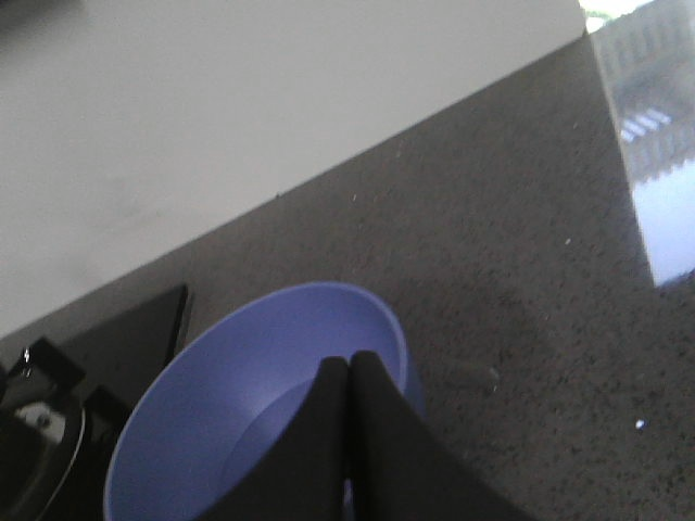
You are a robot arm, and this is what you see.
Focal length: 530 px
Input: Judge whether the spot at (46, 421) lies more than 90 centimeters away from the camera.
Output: Nope
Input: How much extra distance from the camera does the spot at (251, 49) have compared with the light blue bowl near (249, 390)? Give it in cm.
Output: 22.7
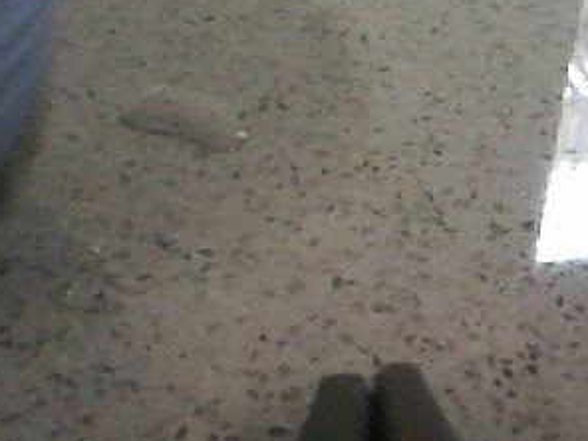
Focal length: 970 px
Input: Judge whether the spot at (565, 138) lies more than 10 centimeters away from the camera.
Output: Yep
